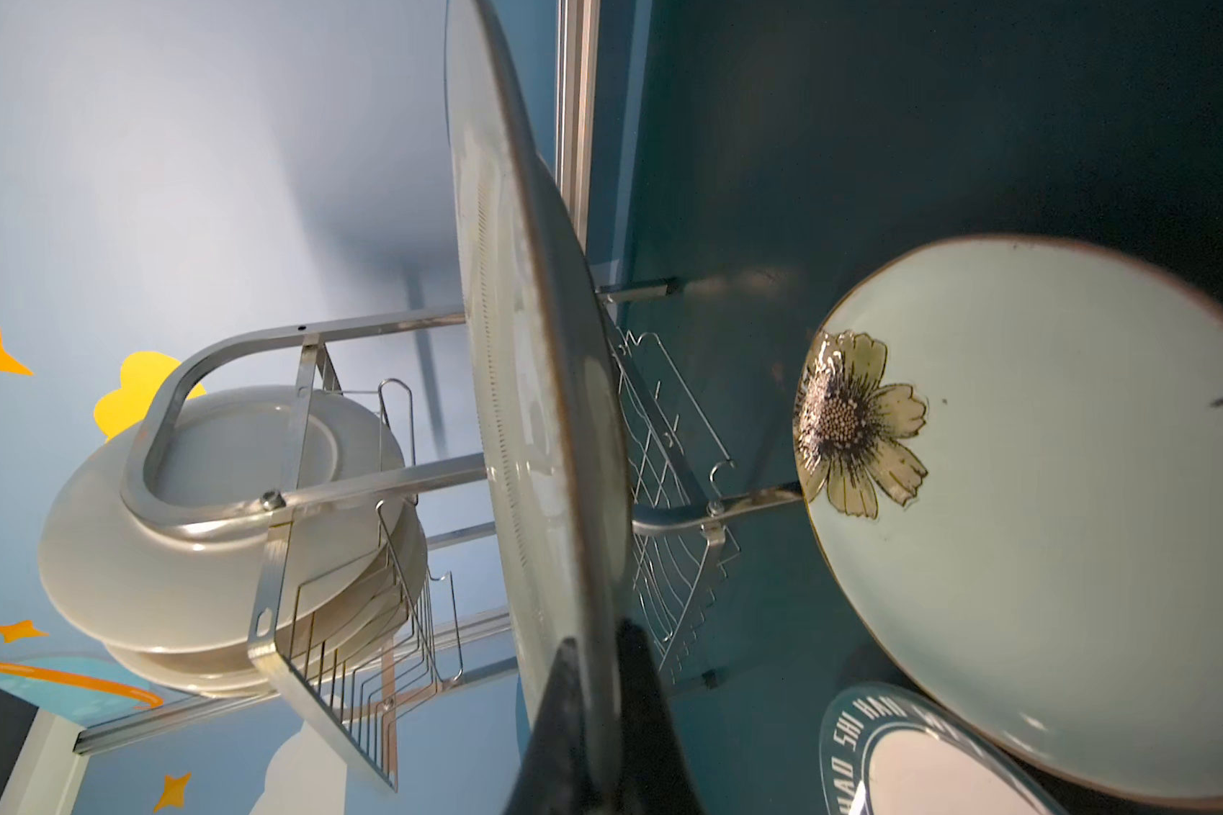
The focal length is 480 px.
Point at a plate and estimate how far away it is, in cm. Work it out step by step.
Position in the image: (1033, 410)
Edges: (1032, 237), (1032, 762)
Size in the image = 762 - 237 = 525 px
Physical size ≈ 18.7 cm
Distance from the camera = focal length * physical size / size in the image = 480 * 18.7 / 525 = 17.1 cm
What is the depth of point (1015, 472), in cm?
19.7
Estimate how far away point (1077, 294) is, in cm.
16.1
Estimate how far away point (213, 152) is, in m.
0.421
